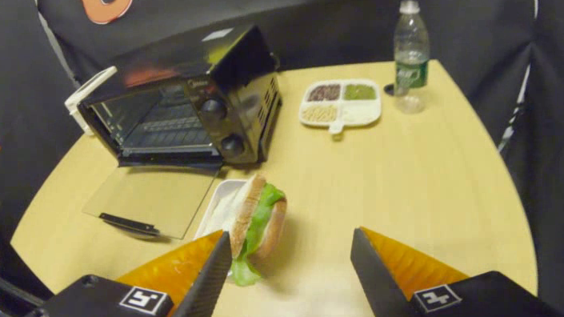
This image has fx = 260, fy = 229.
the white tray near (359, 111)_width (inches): 6
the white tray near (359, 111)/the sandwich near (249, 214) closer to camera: sandwich
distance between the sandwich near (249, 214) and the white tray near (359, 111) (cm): 32
